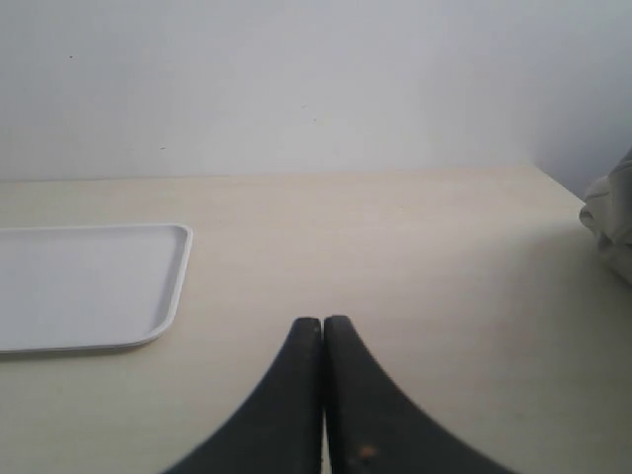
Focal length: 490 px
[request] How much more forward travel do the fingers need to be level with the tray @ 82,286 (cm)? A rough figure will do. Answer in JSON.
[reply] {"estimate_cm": 31}
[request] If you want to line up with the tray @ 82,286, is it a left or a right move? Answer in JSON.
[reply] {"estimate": "left"}
